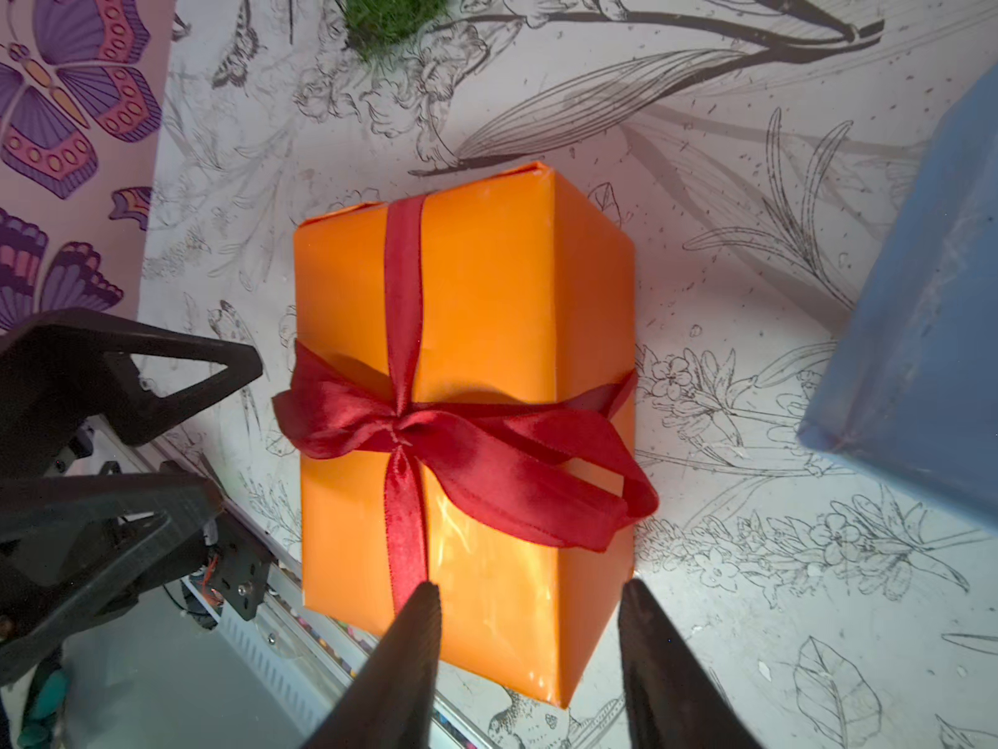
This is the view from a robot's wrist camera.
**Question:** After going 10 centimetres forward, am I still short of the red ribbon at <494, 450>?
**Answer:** no

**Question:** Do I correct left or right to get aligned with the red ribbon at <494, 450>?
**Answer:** left

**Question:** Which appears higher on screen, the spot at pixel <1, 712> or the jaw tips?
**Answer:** the jaw tips

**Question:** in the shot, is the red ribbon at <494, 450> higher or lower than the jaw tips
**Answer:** higher

